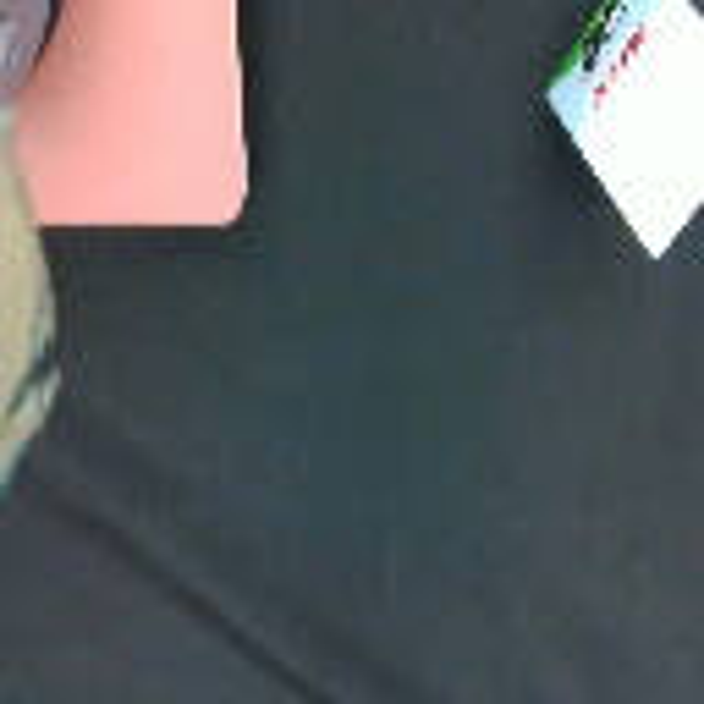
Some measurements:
Measure how far the spot at column 668, row 316 and the white printed card located at column 635, row 112 are from each other.
4.6 inches
How much distance lies between the spot at column 646, row 580 and the spot at column 338, row 387, point to point?
8.4 inches
Compute the depth of the white printed card located at column 635, row 112 in camera coordinates.
11.0 inches
The spot at column 530, row 585 — depth?
16.3 inches
